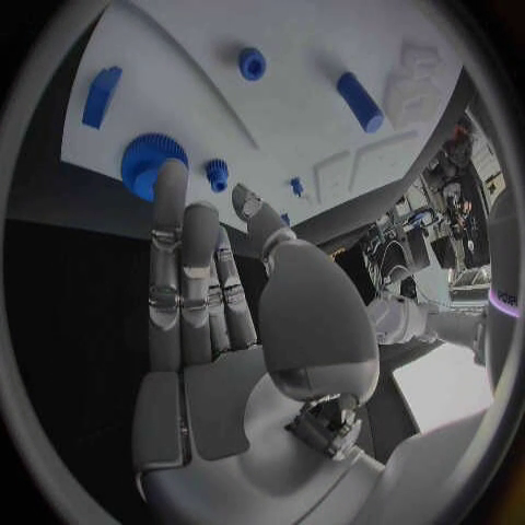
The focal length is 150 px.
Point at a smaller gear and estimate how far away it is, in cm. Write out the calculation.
Location: (218, 171)
Endpoints: (216, 159), (216, 191)
Size in the image = 191 − 159 = 32 px
True size ≈ 2.6 cm
Distance from the camera = focal length × true size / size in the image = 150 × 2.6 / 32 = 12.2 cm
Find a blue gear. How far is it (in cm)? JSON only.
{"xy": [152, 163], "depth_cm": 8.6}
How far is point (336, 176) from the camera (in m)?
0.186
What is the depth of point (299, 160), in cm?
15.2
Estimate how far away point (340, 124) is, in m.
0.105
